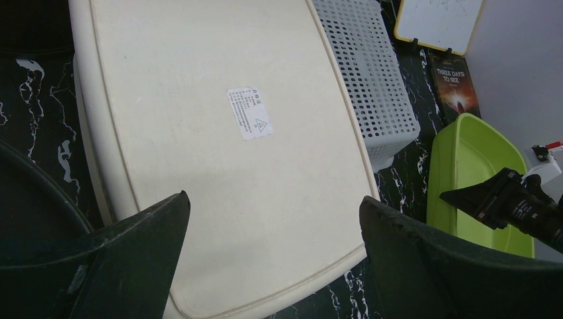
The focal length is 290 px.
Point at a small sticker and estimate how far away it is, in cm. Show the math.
Pixel: (249, 113)
Endpoints: (241, 87), (259, 137)
Span in pixels = sqrt((259 - 241)**2 + (137 - 87)**2) = 53 px
Real span ~ 4.7 cm
Distance from the camera = focal length * real span / span in pixels = 290 * 4.7 / 53 = 25.7 cm
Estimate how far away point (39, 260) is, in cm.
6.4
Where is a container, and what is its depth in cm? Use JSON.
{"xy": [220, 187], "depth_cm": 22.3}
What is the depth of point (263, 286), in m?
0.22
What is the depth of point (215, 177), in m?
0.22
